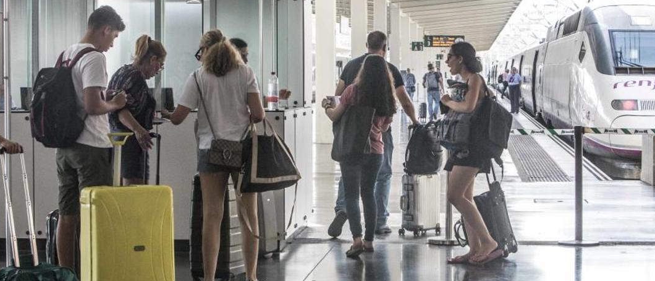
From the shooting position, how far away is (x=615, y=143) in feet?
62.5

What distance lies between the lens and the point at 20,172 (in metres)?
8.81

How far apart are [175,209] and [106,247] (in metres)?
2.73

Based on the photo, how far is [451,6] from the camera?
1828 inches

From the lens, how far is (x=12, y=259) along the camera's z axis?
6.37m

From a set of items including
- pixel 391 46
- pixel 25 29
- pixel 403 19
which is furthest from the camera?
pixel 403 19

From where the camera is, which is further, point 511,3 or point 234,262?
point 511,3

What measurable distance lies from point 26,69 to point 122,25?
9.78 feet

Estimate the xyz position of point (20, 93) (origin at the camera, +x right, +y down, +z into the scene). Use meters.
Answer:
(-2.70, -0.41, 9.08)

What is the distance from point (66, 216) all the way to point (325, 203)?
625 centimetres

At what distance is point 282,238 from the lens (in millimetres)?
8623

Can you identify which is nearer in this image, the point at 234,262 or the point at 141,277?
the point at 141,277

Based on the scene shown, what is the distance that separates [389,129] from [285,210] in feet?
3.97

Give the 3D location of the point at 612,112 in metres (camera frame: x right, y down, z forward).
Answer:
(5.32, -0.52, 19.09)

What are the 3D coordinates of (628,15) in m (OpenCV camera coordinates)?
(6.00, -2.50, 20.41)

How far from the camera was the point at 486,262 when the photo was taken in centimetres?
797

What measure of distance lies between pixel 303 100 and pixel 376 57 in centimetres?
171

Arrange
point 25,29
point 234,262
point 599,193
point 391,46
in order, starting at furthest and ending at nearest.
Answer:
point 391,46
point 599,193
point 25,29
point 234,262

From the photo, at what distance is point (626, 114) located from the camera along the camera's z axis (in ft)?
62.4

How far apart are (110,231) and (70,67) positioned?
102 centimetres

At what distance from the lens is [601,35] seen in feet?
66.1

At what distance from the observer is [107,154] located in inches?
249

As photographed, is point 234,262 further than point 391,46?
No
